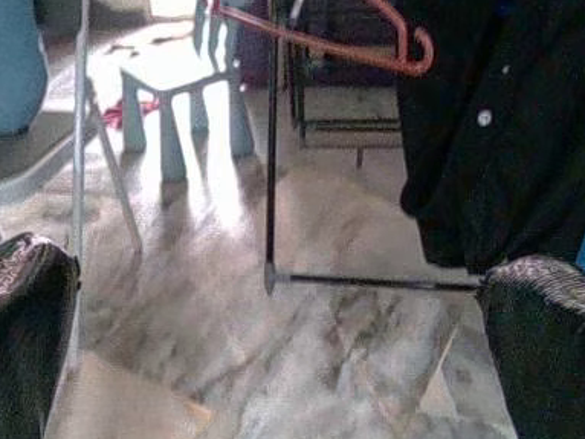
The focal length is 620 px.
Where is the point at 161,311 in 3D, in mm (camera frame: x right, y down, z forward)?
(-277, 194, 1284)

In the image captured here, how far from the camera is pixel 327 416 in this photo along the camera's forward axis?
3.455 feet

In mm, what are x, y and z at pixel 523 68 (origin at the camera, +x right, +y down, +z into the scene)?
(235, -155, 681)

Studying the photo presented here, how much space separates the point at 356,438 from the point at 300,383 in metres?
0.15

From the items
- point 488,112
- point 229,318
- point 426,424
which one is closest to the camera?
point 488,112

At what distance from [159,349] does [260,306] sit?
231mm

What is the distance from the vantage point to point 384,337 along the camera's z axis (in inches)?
47.98

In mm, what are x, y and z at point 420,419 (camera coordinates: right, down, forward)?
(210, 332, 1050)

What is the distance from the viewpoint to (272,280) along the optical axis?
1.34 metres

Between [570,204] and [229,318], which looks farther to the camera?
[229,318]

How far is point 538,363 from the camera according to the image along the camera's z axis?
0.293 ft

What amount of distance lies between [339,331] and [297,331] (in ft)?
0.27

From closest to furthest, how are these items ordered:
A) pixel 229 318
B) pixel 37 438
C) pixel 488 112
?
pixel 37 438 → pixel 488 112 → pixel 229 318

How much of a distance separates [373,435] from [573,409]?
3.289 ft

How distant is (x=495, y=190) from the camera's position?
0.74 m

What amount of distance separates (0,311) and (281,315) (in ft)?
3.99

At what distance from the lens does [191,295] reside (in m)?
1.32

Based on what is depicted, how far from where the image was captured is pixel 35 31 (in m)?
1.08

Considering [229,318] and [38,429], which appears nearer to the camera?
[38,429]

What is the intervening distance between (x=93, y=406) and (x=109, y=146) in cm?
51.6

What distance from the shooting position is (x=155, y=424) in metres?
1.03

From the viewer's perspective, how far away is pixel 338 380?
3.689ft
